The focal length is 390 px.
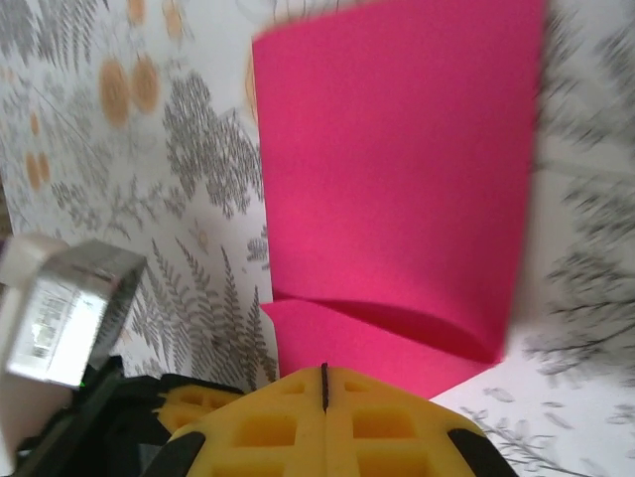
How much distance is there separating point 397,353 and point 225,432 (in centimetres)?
7.9

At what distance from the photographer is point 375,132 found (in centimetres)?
12.0

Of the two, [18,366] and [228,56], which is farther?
[228,56]

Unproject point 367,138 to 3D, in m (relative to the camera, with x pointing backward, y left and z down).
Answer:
(-0.123, -0.015, -0.031)

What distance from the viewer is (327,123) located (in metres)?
0.132

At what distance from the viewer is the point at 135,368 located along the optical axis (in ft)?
0.974

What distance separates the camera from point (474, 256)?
4.21 inches

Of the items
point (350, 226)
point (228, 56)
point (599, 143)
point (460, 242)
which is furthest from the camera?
point (228, 56)

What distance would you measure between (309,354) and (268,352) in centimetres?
2.9

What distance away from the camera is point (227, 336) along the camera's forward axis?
7.88 inches

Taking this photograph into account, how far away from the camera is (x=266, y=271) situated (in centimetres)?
16.9

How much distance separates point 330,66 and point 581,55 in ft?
0.231

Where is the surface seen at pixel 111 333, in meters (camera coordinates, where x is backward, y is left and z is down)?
(-0.148, 0.080, 0.037)

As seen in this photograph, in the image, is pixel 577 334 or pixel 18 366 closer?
pixel 577 334

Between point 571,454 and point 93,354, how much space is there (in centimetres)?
15.2

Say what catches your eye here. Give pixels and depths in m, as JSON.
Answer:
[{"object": "paper", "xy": [396, 179], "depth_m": 0.119}]

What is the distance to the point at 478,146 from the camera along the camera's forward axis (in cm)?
10.1

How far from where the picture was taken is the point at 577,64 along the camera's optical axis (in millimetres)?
85
